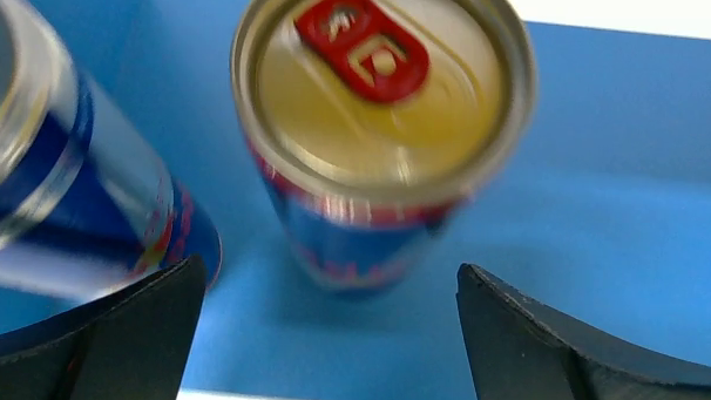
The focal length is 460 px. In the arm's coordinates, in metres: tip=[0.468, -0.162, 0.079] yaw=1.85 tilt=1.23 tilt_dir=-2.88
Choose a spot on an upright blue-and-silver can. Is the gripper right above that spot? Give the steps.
Upright blue-and-silver can: at (379, 108)
Spot straight below the gripper: (329, 270)
Offset right in the picture ≈ 0.006 m
Offset up in the picture ≈ 0.008 m
Picture right, in the arm's axes = (cos(yaw), sin(yaw)) = (cos(1.85), sin(1.85)) = (-0.276, 0.961)
Picture up, in the arm's axes = (-sin(yaw), cos(yaw)) = (-0.961, -0.276)
Move = offset right × picture right + offset up × picture up = 0.006 × (-0.276, 0.961) + 0.008 × (-0.961, -0.276) = (-0.009, 0.004) m
Goal = tip + move = (0.468, -0.162) + (-0.009, 0.004) = (0.459, -0.158) m
Distance to move = √((-0.009)² + 0.004²) = 0.010 m
Lined up (within 0.02 m)? 0.010 < 0.02, so yes
